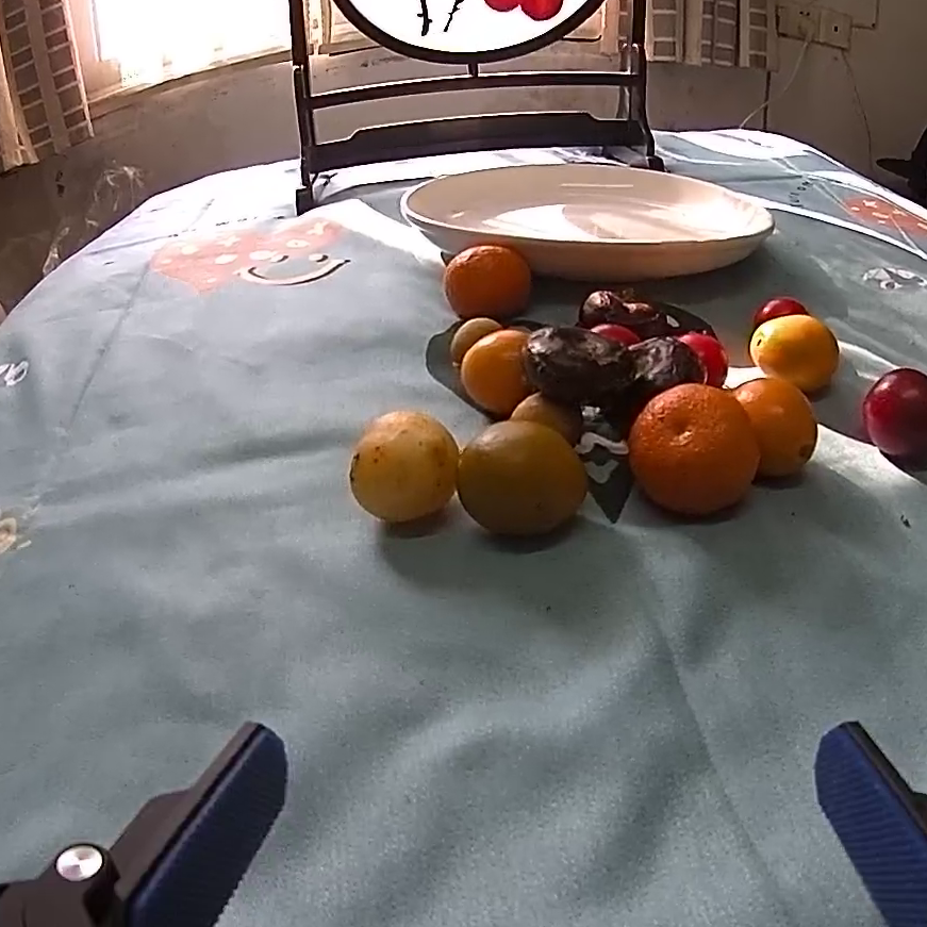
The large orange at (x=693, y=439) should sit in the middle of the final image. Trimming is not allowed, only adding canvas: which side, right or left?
right
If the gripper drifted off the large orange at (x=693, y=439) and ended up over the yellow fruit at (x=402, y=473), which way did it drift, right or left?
left
